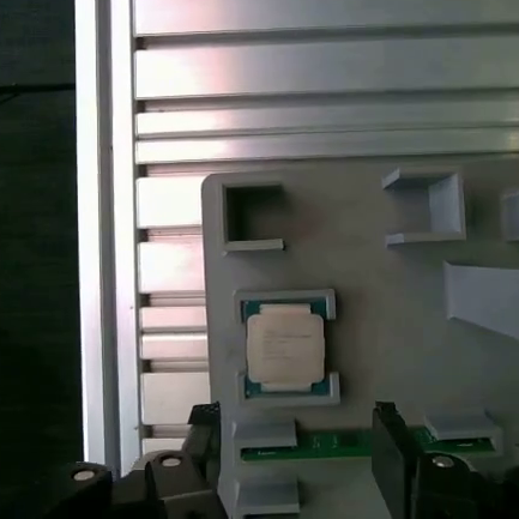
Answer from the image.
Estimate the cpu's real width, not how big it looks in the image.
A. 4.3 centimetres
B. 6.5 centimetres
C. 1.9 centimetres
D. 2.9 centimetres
A.
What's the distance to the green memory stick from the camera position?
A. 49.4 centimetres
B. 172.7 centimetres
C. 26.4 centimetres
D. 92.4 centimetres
C.
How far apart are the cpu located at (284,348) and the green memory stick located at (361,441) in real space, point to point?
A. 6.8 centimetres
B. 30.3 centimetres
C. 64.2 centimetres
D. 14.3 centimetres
A.
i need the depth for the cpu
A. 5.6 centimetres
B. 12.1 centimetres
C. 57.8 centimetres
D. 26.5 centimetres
D.
